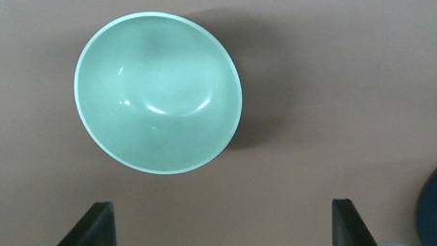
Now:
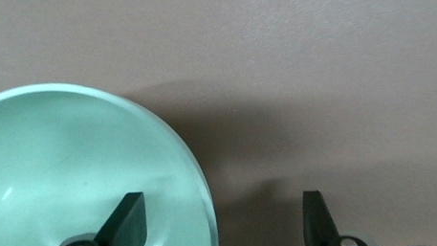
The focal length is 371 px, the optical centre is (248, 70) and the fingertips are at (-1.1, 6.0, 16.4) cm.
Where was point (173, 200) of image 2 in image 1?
[214, 80]
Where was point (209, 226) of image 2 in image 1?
[237, 94]
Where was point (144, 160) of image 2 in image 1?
[196, 56]
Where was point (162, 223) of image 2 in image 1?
[206, 93]
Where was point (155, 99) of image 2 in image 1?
[203, 17]
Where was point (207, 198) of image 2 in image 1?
[237, 79]
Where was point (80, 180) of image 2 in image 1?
[156, 68]
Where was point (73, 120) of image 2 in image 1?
[153, 32]
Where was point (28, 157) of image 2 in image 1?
[127, 53]
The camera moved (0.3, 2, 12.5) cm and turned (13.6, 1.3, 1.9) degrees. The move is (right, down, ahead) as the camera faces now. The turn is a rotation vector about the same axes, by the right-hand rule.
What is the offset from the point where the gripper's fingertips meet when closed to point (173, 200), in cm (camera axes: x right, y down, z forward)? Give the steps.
In image 1: (214, 80)
Lens distortion: small
Without the rotation = (214, 80) rotated by (-13.6, -1.3, -1.9) degrees = (206, 172)
Parallax in x = 206 - 173 = 33 px
Pixels from centre = 206 - 248 = -42 px
Depth = (focal length * move right - pixels from centre * move ahead) / parallax = (371 * 0.3 - (-42) * 12.5) / 33 = (111.3 - (-525)) / 33 = 636.3 / 33 = 19.3 cm
Right of the camera = (x - centre x) * depth / focal length = (173 - 248) * 19.3 / 371 = -3.9 cm
Down from the camera = (y - centre y) * depth / focal length = (200 - 70) * 19.3 / 371 = 6.8 cm
From the fingertips = (right, down, depth) - fingertips = (-3.9, 6.8, 19.3) - (-1.1, 6.0, 16.4) = (-2.8, 0.8, 2.9) cm
Between the fingers? no
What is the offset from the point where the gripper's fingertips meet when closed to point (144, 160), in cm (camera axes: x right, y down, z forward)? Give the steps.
In image 1: (196, 56)
Lens distortion: small
Without the rotation = (196, 56) rotated by (-13.6, -1.3, -1.9) degrees = (187, 147)
Parallax in x = 187 - 144 = 43 px
Pixels from centre = 187 - 248 = -61 px
Depth = (focal length * move right - pixels from centre * move ahead) / parallax = (371 * 0.3 - (-61) * 12.5) / 43 = (111.3 - (-762.5)) / 43 = 873.8 / 43 = 20.3 cm
Right of the camera = (x - centre x) * depth / focal length = (144 - 248) * 20.3 / 371 = -5.7 cm
Down from the camera = (y - centre y) * depth / focal length = (160 - 70) * 20.3 / 371 = 4.9 cm
From the fingertips = (right, down, depth) - fingertips = (-5.7, 4.9, 20.3) - (-1.1, 6.0, 16.4) = (-4.6, -1.1, 3.9) cm
Between the fingers? no
